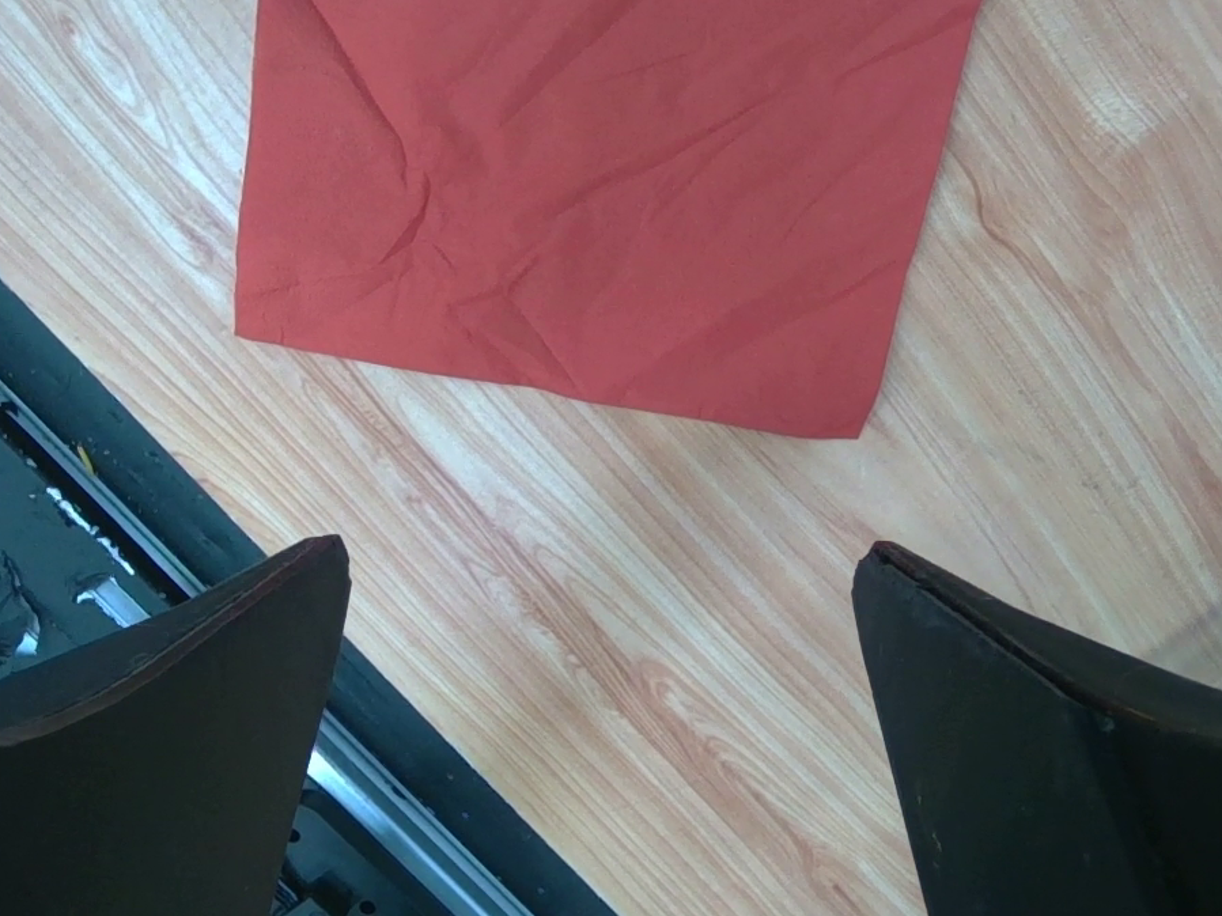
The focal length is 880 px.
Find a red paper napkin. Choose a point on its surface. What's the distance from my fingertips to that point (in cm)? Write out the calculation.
Where the fingertips would meet: at (595, 559), depth ~ 14.9 cm
Red paper napkin: at (594, 165), depth ~ 25.9 cm
Forward = object depth - fingertip depth = 25.9 - 14.9 = 11.0 cm
Right of the fingertips ~ -0.1 cm
Down from the fingertips ~ -10.4 cm
Straight-line distance = sqrt(forward**2 + right**2 + down**2) = sqrt(11.0**2 + (-0.1)**2 + (-10.4)**2) = 15.1 cm
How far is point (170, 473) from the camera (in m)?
0.301
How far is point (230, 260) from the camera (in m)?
0.275
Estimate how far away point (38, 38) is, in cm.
26.0
